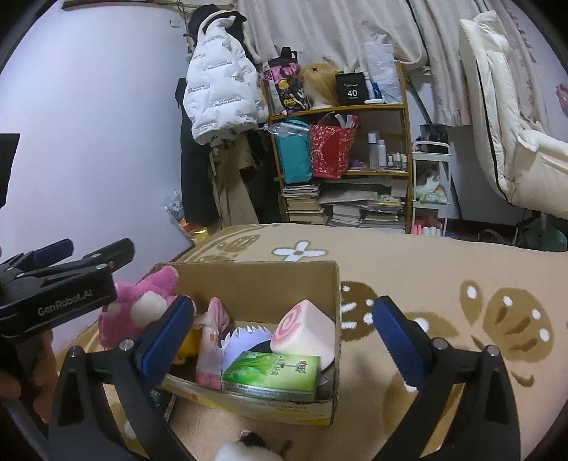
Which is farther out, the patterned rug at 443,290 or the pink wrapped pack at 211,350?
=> the patterned rug
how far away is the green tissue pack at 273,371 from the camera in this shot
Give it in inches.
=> approx. 5.9 inches
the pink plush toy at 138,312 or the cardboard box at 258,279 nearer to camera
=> the pink plush toy
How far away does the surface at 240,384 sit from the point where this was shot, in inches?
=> approx. 5.3 inches
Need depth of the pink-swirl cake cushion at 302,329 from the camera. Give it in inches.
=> approx. 7.4 inches
